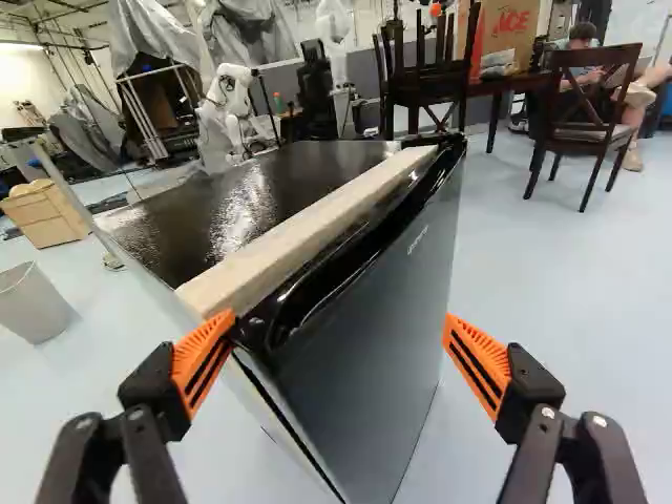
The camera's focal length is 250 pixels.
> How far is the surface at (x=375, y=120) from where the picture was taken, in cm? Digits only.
302.2
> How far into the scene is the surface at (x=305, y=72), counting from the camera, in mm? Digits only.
2182
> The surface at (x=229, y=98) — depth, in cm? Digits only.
210.6
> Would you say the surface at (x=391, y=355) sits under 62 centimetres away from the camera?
yep
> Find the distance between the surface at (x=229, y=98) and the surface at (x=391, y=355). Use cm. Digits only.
256.1
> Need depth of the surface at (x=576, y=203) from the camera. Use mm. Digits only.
1729
